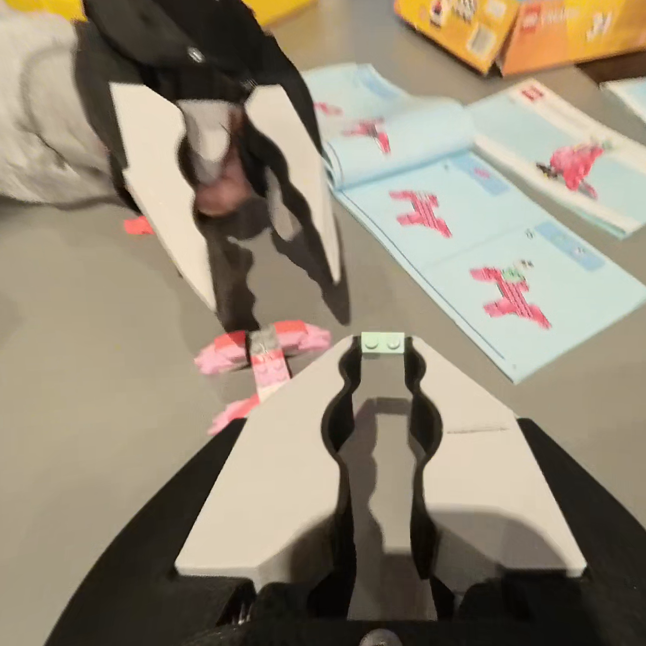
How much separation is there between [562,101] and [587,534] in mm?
453

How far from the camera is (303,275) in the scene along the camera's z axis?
26.6 centimetres

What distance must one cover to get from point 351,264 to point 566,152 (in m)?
0.228

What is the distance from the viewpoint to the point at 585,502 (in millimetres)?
64

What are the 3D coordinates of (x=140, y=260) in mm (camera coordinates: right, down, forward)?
(-112, -36, 285)

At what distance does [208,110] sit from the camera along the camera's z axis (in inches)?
9.17

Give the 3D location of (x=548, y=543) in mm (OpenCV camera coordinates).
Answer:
(38, 37, 58)

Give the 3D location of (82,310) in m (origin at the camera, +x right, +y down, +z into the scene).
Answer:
(-0.135, -0.004, 0.260)

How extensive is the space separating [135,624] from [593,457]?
0.642 feet

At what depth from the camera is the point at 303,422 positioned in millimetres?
93

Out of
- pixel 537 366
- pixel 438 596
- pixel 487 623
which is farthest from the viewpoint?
pixel 537 366

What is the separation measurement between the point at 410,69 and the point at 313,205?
34.2cm

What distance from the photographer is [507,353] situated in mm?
213

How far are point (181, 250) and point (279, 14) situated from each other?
1.578 ft

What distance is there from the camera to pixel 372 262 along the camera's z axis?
26.9 centimetres

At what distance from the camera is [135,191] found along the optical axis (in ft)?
0.614

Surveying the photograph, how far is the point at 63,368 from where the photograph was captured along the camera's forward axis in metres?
0.233

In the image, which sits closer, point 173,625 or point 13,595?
point 173,625

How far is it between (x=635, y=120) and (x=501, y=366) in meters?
0.339

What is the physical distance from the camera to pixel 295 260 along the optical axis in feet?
0.903

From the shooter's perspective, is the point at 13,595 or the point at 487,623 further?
the point at 13,595

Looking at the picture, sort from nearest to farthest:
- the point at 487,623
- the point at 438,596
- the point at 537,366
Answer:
the point at 487,623 → the point at 438,596 → the point at 537,366

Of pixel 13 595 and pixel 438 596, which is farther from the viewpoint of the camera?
pixel 13 595
